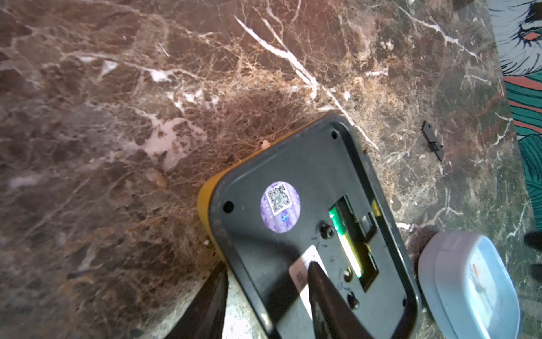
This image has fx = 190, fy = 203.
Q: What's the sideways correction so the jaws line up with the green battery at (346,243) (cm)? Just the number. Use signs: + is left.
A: -4.8
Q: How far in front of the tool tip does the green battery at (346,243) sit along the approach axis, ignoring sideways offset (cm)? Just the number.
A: 2.0
